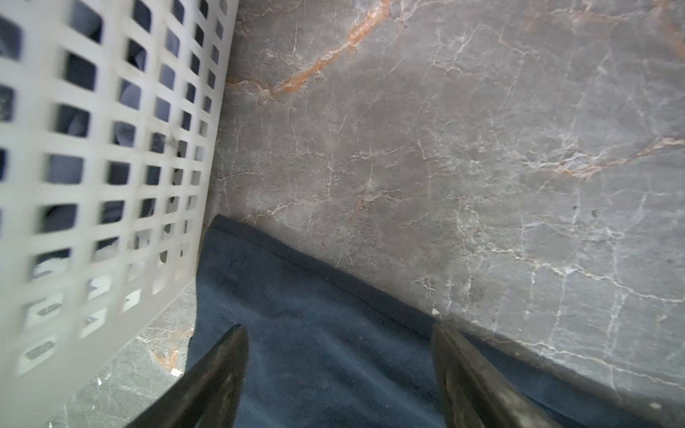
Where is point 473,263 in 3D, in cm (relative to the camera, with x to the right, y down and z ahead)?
(5.9, 2.0, 11.1)

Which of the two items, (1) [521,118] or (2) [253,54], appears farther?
(2) [253,54]

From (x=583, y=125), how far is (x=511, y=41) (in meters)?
0.045

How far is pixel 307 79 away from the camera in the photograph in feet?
0.403

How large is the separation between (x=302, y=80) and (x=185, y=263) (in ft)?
0.358

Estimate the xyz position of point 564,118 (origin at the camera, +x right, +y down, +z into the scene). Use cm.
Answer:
(9.4, -3.8, 10.3)

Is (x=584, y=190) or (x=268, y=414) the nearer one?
(x=584, y=190)

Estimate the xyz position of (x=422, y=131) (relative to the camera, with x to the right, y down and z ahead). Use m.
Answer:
(0.038, -0.036, 0.113)

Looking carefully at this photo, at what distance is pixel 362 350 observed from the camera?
12.1 centimetres

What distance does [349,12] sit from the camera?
118mm

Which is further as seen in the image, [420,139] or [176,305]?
[176,305]

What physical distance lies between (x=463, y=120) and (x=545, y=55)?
40mm

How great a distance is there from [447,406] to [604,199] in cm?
9.9

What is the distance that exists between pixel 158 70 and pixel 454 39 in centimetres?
12.1

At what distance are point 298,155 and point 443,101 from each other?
74 millimetres

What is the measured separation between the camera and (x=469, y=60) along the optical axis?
10.9 centimetres

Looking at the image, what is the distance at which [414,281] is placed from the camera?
0.381 ft

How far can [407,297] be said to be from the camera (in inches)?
4.61

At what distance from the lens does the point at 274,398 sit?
12.9 cm

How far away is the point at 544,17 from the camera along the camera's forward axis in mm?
103

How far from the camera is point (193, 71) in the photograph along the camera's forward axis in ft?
0.351
